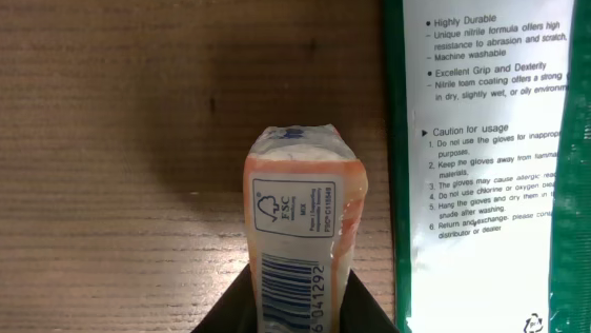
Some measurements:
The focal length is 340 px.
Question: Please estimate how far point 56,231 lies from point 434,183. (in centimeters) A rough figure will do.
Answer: Estimated: 13 centimeters.

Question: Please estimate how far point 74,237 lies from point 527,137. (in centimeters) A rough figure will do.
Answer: Estimated: 16 centimeters.

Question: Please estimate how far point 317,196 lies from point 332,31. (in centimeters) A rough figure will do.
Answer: Estimated: 7 centimeters.

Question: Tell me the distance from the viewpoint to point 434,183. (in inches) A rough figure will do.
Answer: It's 4 inches away.

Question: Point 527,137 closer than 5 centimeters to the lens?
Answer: No

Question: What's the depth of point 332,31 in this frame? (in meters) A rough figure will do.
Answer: 0.11 meters from the camera.

